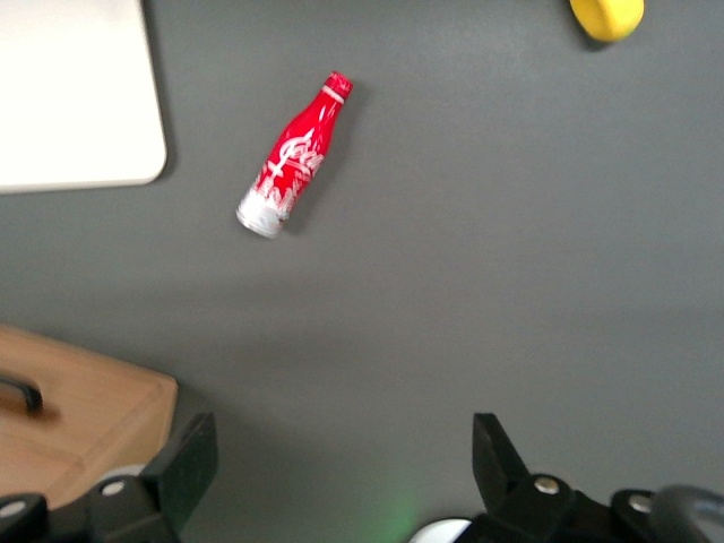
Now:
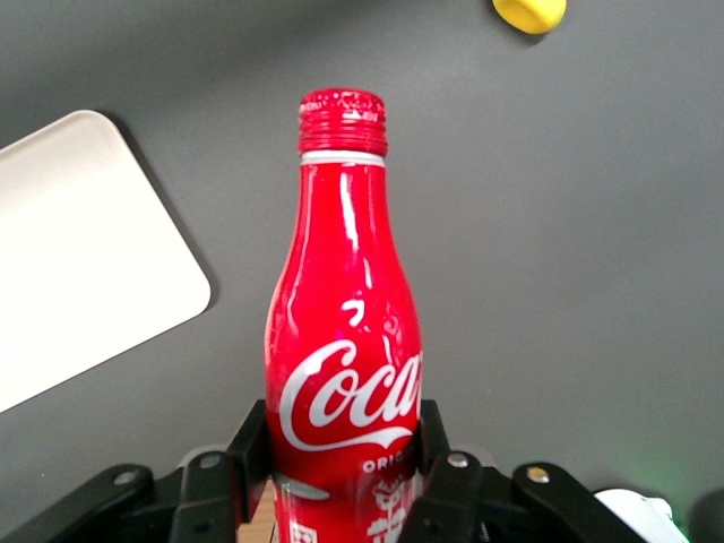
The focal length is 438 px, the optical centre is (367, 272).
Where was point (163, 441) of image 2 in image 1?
[64, 298]
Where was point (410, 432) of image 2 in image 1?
moved
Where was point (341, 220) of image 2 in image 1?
moved
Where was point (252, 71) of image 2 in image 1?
out of view
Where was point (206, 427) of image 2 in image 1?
[111, 301]
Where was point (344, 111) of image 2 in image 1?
moved
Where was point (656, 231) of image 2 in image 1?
[631, 297]
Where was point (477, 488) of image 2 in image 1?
on the gripper
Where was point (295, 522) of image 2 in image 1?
moved
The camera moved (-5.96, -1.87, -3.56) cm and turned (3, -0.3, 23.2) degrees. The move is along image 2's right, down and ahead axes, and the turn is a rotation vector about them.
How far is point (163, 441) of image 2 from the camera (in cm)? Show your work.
Match in image 1: (64, 298)
Lens distortion: small
With the camera's turn undone = (64, 298) rotated by (-3, 0.3, -23.2) degrees = (103, 438)
Disparity in x = 103 - 163 = -60 px
Pixels from centre = 103 - 367 = -264 px
Depth = (focal length * move right - pixels from centre * move ahead) / disparity = (438 * (-5.96) - (-264) * (-3.56)) / (-60) = (-2610.48 - 939.84) / (-60) = -3550.32 / (-60) = 59.2 cm
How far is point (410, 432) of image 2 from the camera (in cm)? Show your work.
Match in image 1: it moved, so can't triangulate
Estimated depth: about 13.3 cm
